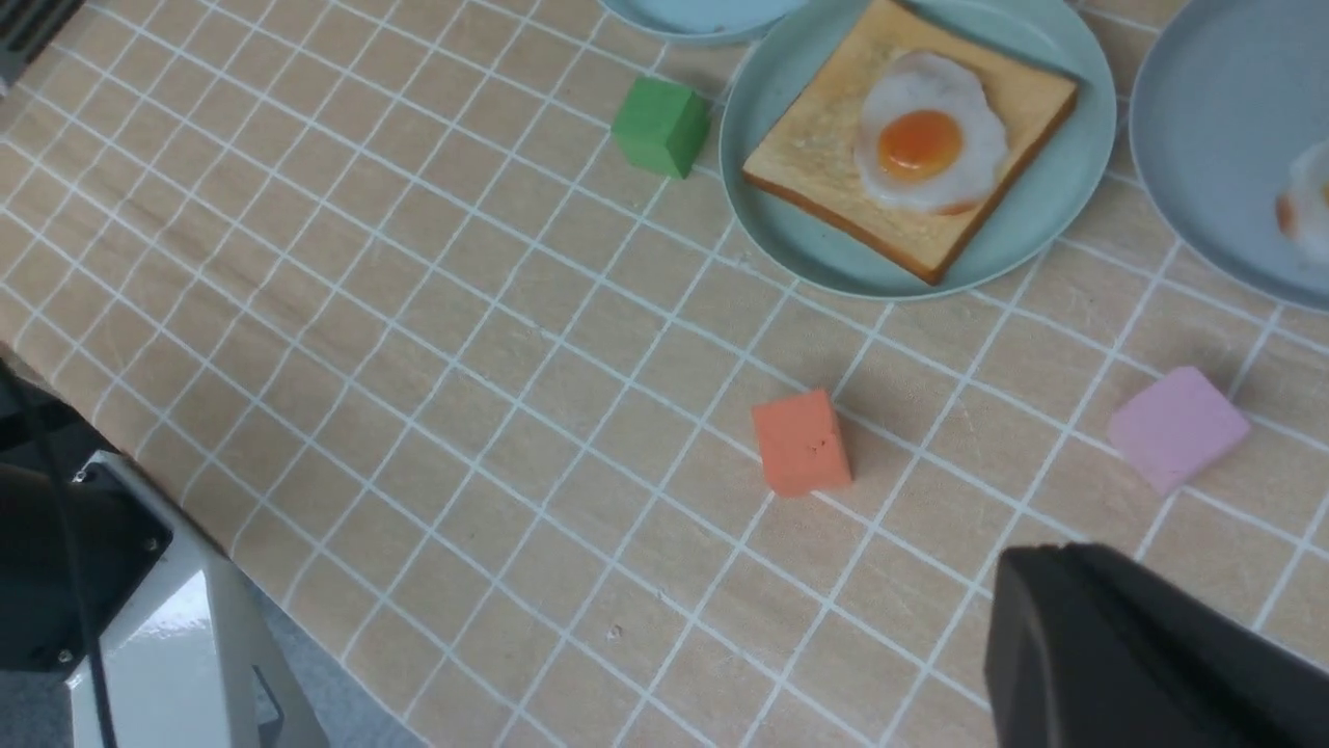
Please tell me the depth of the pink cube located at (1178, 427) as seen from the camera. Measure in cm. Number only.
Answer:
36.6
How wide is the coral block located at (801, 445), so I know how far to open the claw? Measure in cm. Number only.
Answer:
3.5
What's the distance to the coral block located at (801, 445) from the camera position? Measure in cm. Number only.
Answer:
40.7
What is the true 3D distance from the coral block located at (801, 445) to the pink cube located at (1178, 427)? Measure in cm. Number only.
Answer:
14.7
